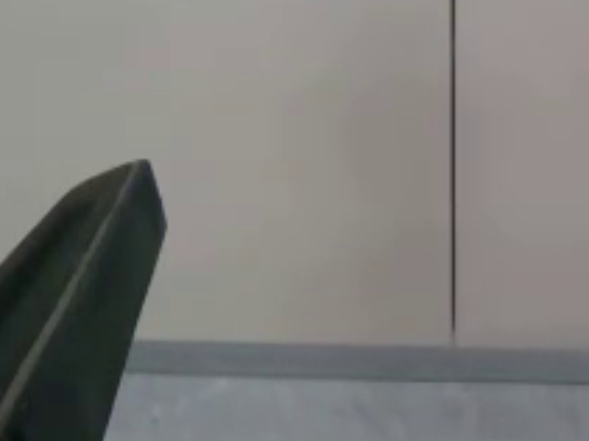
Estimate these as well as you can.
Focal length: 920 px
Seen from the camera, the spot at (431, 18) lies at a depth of 65.1 cm.
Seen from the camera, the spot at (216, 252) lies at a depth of 84.1 cm.
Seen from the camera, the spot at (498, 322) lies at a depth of 85.7 cm.
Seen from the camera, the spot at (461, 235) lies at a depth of 78.8 cm.
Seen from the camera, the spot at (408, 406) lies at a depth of 98.3 cm.
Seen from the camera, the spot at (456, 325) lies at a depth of 86.8 cm.
